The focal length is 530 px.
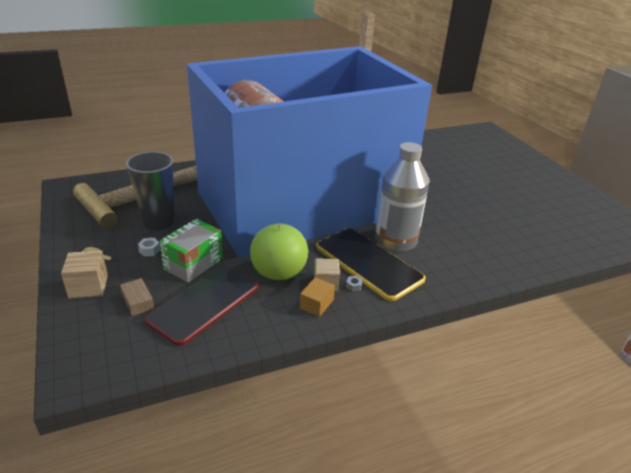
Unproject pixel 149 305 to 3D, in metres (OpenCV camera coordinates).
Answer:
(-0.209, 0.087, 0.666)

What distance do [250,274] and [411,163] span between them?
0.27 meters

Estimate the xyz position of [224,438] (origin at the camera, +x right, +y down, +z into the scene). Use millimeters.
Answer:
(-243, 537, 1410)

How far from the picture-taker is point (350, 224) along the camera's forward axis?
833 millimetres

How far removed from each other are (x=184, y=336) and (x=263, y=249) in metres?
0.15

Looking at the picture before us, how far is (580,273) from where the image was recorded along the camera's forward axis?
77.4cm

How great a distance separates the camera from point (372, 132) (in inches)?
29.66

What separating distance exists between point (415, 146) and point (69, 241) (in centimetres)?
52.0

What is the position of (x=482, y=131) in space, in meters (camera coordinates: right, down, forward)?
(0.372, -0.234, 1.179)

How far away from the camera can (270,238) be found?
690 mm

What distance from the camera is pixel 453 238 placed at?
83.0 cm

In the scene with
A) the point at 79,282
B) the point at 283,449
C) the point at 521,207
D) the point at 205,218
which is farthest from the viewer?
the point at 283,449

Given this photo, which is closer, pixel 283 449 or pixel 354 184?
pixel 354 184

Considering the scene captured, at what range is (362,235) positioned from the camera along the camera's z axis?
2.667 ft

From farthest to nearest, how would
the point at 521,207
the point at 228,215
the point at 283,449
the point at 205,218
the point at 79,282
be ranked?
the point at 283,449, the point at 521,207, the point at 205,218, the point at 228,215, the point at 79,282

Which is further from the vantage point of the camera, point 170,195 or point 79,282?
point 170,195

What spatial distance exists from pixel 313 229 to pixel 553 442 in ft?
3.55

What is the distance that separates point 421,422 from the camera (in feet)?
4.85

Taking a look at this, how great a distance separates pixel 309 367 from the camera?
5.321ft

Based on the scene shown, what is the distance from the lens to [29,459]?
1.33m

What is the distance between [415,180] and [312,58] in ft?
0.93

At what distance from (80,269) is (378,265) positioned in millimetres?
394

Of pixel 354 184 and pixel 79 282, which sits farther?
pixel 354 184
